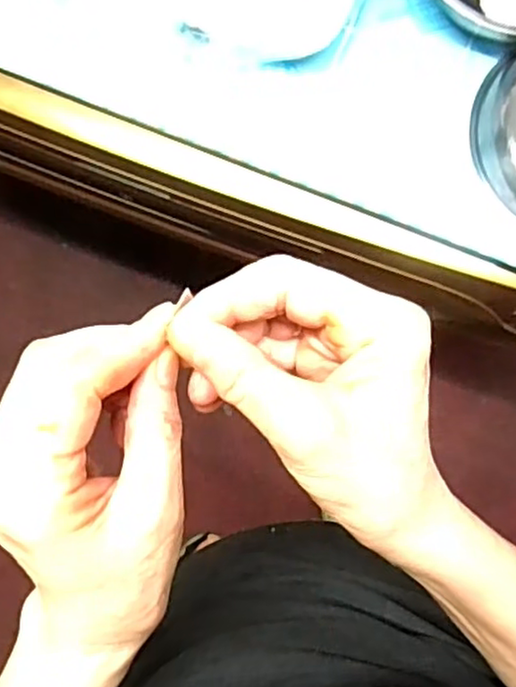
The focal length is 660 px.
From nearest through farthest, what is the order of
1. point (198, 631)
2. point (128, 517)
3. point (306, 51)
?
point (128, 517) < point (198, 631) < point (306, 51)

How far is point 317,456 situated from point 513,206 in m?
0.437

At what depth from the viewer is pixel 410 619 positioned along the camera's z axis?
355 mm

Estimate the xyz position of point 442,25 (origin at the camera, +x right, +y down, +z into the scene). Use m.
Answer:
(0.158, -0.267, 0.597)

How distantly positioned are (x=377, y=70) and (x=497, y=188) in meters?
0.143

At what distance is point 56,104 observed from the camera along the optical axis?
636 millimetres

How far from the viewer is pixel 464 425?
1.299 m

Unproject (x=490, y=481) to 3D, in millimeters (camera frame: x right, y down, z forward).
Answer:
(467, 279, 1291)

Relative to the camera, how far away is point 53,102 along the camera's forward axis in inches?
25.07

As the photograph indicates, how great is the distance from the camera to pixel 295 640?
11.78 inches

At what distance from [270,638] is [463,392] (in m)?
1.077

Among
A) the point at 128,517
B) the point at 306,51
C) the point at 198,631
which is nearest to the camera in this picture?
the point at 128,517

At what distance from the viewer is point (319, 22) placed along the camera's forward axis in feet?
1.850

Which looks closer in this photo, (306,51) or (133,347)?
(133,347)

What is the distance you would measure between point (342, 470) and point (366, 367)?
0.118ft

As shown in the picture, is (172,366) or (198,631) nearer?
(172,366)

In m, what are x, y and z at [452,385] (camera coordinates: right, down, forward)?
(0.386, 0.087, 1.300)

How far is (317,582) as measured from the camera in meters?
0.367

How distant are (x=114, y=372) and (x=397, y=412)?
96mm

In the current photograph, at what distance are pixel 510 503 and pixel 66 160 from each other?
1.049m

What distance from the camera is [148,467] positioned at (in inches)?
8.91

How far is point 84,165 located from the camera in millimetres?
658
